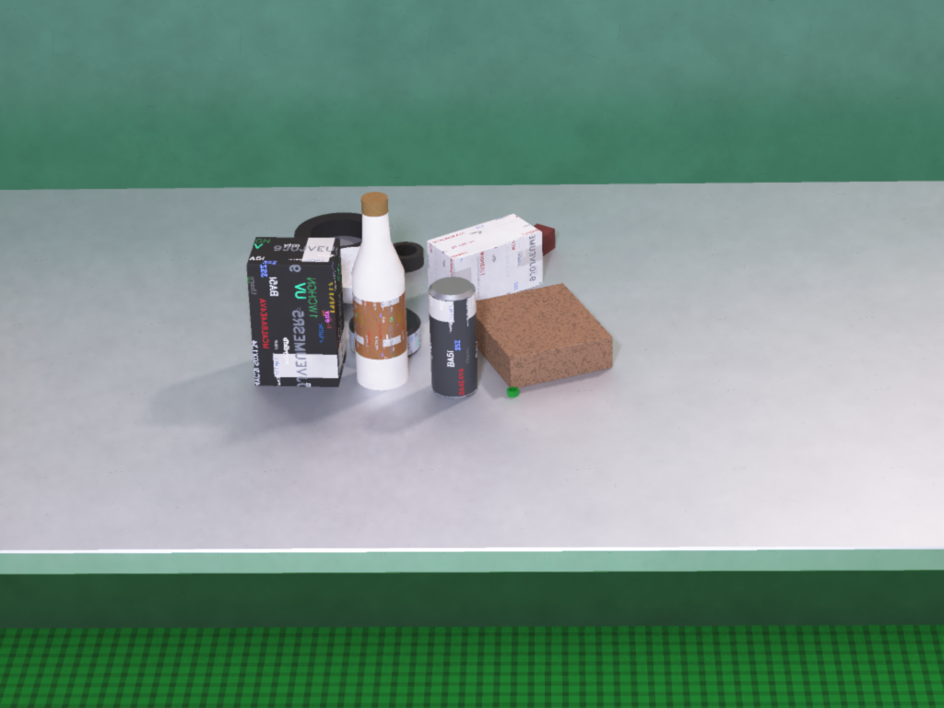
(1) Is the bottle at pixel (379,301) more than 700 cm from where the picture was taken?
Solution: no
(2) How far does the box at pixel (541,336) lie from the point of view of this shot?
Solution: Roughly 307 cm from the viewpoint.
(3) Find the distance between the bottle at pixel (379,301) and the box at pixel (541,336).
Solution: I'd say 20 cm.
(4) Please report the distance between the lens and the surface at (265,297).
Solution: Roughly 301 cm.
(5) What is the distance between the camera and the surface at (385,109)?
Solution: Looks like 365 cm.
